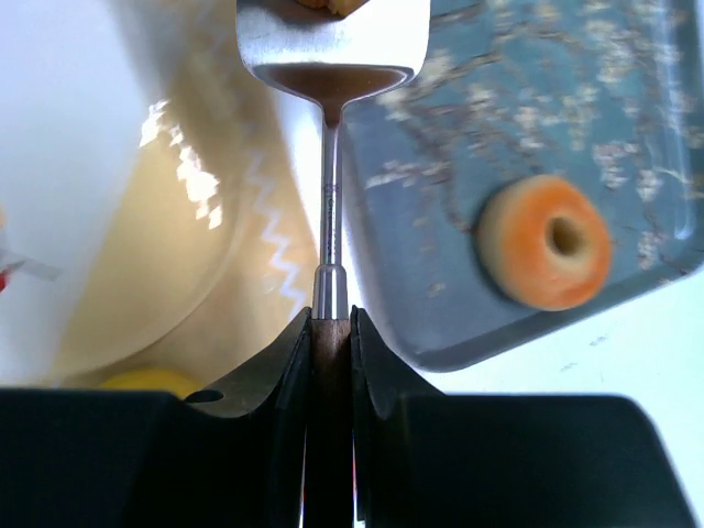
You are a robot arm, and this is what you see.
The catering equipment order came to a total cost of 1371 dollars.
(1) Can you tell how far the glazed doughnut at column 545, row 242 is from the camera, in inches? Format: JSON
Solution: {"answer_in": 10.5}
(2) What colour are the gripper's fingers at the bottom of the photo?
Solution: Black
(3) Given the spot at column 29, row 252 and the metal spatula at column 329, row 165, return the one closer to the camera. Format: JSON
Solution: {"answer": "metal spatula at column 329, row 165"}
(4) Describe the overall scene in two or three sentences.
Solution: A dark gripper holds a spatula upright in the middle of the view, with a bit of brown food visible on its head. To the right, a ring-shaped bread or doughnut sits on a tray with a branch and blossom pattern. To the left is a pale, glossy, rounded surface that reflects light.
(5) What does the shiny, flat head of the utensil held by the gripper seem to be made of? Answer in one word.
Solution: Metal
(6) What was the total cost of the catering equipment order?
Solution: The total cost of the order was 1371 dollars.
